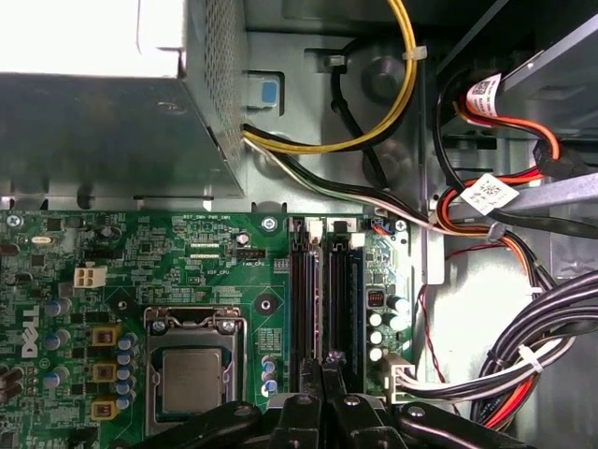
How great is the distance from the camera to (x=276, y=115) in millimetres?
217

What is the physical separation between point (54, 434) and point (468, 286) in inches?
9.55

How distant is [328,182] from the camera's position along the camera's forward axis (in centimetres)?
20.0

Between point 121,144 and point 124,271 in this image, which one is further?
point 124,271

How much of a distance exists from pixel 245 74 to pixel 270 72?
0.088 ft

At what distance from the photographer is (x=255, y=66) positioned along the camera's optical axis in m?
0.22

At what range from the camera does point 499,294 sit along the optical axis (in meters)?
0.23

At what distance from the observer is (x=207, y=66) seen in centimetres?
8.5

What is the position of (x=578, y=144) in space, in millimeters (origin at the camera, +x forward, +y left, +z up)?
(223, -171, 52)

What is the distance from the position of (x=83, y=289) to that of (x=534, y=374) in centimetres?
21.8

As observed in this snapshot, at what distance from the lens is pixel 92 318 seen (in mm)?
192

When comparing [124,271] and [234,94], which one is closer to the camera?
[234,94]

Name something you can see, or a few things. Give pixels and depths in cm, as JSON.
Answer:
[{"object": "processor socket", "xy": [192, 375], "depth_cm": 18.9}]

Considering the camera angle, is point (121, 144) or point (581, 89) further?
point (581, 89)

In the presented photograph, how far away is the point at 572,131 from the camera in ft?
0.67

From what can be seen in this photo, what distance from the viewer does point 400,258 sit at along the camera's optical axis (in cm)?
20.7

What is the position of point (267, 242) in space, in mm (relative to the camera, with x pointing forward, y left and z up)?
(202, 16, -7)

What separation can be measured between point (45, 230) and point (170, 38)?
0.579 feet
